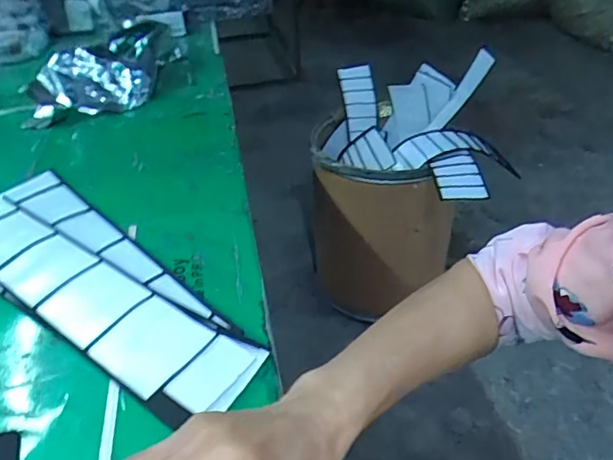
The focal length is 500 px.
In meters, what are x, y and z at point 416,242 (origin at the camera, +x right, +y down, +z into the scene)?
(0.262, 0.031, 1.192)

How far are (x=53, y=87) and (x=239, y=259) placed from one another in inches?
23.00

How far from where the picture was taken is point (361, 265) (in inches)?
53.58

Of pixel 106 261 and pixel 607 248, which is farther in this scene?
pixel 106 261

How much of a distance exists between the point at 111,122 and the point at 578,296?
34.90 inches

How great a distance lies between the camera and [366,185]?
1.110 m

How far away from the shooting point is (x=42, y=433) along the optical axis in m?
0.429

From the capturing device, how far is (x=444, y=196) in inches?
40.35

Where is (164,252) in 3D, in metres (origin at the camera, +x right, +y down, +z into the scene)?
(-0.180, 0.028, 0.625)

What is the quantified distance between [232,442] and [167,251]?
1.435ft

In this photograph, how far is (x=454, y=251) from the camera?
163.2cm

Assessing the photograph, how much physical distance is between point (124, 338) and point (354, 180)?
713 millimetres

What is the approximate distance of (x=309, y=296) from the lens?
1.416m

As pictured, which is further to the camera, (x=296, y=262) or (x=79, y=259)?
(x=296, y=262)

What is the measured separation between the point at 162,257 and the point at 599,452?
3.394ft

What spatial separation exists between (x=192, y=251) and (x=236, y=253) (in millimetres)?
56

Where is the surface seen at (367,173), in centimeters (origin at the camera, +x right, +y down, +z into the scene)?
(13.3, -12.3, 109.8)

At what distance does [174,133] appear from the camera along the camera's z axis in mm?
882

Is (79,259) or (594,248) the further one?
(79,259)

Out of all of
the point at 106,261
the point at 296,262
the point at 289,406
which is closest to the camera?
the point at 289,406

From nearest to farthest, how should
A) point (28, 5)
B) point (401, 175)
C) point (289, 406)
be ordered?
1. point (289, 406)
2. point (401, 175)
3. point (28, 5)

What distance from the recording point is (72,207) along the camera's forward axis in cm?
69.4

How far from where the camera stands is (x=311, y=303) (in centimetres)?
141.9
